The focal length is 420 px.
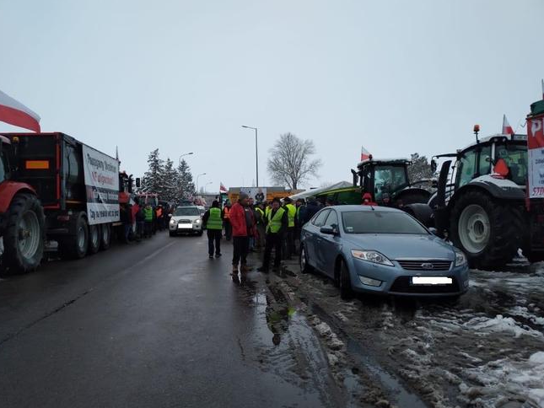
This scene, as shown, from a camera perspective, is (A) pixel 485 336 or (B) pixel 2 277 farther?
(B) pixel 2 277

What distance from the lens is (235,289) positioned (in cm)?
759

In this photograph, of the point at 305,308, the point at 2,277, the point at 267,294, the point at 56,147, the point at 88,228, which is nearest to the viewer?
the point at 305,308

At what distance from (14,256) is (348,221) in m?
6.82

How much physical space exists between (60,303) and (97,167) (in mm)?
8727

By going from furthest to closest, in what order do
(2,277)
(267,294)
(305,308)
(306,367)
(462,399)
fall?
(2,277), (267,294), (305,308), (306,367), (462,399)

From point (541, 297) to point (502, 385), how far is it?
12.2 feet

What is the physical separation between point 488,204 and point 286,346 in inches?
221

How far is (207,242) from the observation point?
61.4 feet

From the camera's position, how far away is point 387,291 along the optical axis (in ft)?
18.8

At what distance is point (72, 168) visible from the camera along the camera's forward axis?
1223cm

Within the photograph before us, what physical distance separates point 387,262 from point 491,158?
186 inches

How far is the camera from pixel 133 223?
19432 millimetres

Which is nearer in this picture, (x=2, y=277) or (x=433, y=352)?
(x=433, y=352)

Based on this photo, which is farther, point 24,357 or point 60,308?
point 60,308

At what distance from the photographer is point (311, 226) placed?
9.07 m

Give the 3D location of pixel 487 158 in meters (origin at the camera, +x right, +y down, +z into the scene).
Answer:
(4.59, -0.96, 9.08)

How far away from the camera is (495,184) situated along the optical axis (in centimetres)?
819

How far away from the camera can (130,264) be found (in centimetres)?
1106

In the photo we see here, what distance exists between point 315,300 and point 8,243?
6.45 m

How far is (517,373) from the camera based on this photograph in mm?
3560

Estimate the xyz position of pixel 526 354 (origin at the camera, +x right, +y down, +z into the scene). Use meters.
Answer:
(2.42, 1.43, 4.03)

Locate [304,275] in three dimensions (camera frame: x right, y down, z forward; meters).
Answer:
(0.68, 1.52, 9.02)
